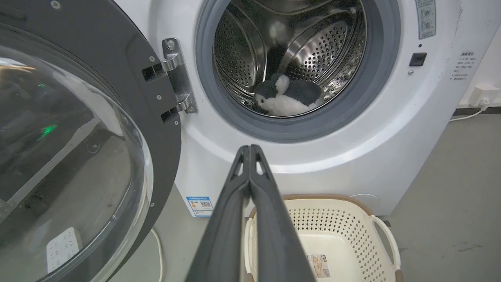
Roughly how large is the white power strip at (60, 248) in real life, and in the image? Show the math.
Actual span ≈ 3.8 cm
Endpoints: (53, 238), (68, 260)
Apparent span = √((68 - 53)² + (260 - 238)²) = 27 px
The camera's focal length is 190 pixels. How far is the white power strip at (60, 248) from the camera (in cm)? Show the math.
Depth = focal length · actual span / apparent span = 190 · 3.8 / 27 = 26.7 cm
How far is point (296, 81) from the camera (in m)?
0.56
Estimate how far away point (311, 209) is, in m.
0.52
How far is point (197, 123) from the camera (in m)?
0.41
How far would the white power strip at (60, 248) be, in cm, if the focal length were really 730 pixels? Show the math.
Depth = focal length · actual span / apparent span = 730 · 3.8 / 27 = 102.7 cm
